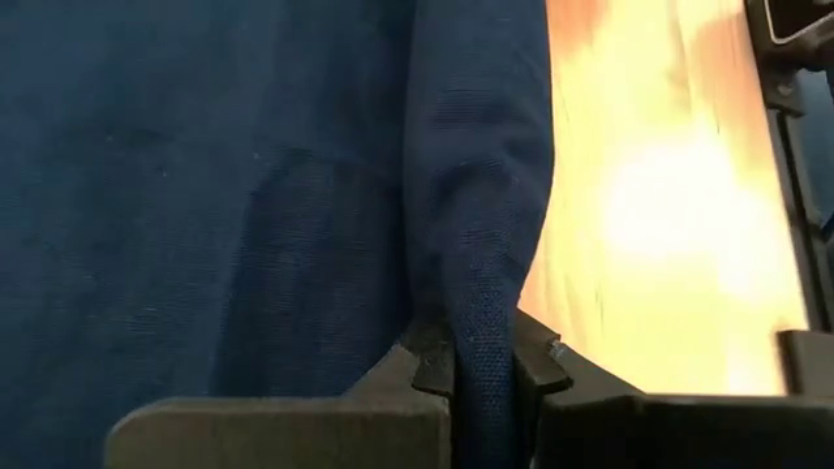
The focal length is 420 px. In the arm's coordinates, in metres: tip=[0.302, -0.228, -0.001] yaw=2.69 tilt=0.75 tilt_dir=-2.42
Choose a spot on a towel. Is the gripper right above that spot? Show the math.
Towel: pixel (473, 332)
Spot straight below the gripper: (459, 314)
Gap right in the picture ~ -0.009 m (measured parallel to the ground, though from here the point appears right of the landing spot)
Gap up in the picture ~ -0.008 m
Picture right, in the arm's axes = (cos(yaw), sin(yaw)) = (cos(2.69), sin(2.69)) = (-0.900, 0.436)
Picture up, in the arm's axes = (-sin(yaw), cos(yaw)) = (-0.436, -0.900)
Move = gap right * picture right + gap up * picture up = -0.009 * (-0.900, 0.436) + (-0.008) * (-0.436, -0.900) = (0.012, 0.003) m
New position = tip + move = (0.302, -0.228) + (0.012, 0.003) = (0.314, -0.225) m
Distance to move = sqrt(0.012**2 + 0.003**2) = 0.012 m
Lined up (within 0.02 m)? 0.012 < 0.02, so yes
